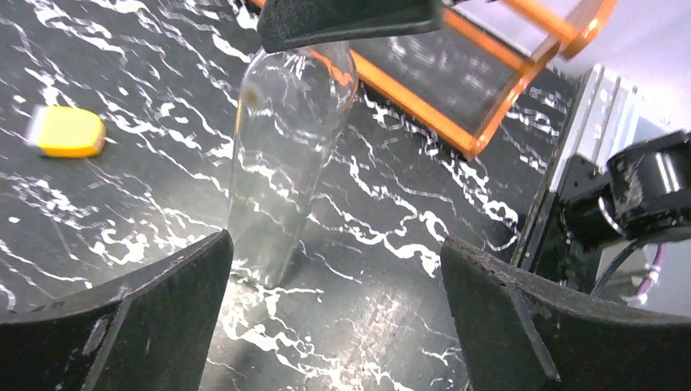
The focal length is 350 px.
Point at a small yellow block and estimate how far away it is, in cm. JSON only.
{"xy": [65, 130], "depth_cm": 31.7}
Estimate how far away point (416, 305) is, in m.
0.345
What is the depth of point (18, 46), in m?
0.361
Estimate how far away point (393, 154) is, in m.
0.407
